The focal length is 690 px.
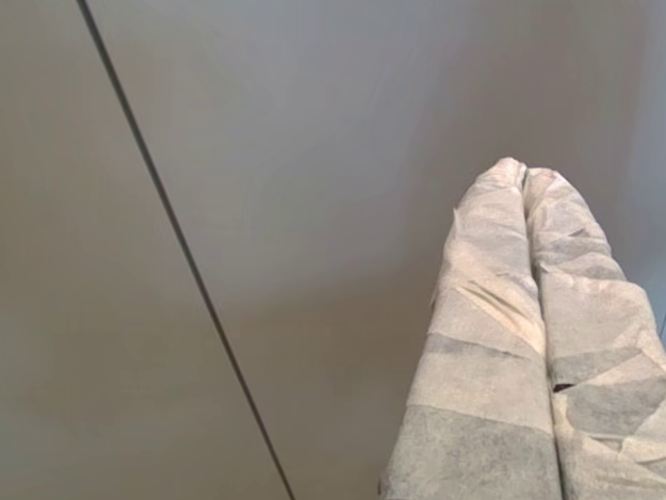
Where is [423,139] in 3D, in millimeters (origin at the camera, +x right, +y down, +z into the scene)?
(66, -81, 503)

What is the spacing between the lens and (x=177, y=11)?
1.325 ft

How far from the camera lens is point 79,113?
434mm

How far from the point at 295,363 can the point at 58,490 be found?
0.809 feet

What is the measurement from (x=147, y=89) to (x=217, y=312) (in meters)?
0.206

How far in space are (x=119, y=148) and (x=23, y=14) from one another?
9.4 cm

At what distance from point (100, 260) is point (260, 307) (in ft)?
0.425

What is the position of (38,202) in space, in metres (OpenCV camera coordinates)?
(-0.179, -0.030, 0.469)

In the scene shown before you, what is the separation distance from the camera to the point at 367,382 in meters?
0.695

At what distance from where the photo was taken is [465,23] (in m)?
0.446

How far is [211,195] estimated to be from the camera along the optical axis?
497mm

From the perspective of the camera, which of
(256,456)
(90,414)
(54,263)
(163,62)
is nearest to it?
(163,62)

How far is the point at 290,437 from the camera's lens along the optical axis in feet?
2.407

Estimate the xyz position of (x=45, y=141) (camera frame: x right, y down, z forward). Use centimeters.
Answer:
(-16.6, -6.4, 44.2)

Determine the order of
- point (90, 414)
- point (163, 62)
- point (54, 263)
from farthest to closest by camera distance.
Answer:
1. point (90, 414)
2. point (54, 263)
3. point (163, 62)

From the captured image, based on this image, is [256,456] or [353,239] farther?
[256,456]

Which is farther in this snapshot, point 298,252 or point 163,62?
point 298,252

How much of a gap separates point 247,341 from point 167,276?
106mm

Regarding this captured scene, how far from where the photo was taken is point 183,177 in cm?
48.2

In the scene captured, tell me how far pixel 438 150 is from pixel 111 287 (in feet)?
0.836

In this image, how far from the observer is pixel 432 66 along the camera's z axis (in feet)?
1.519

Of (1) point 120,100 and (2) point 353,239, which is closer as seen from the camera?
(1) point 120,100

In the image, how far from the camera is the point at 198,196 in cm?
49.4
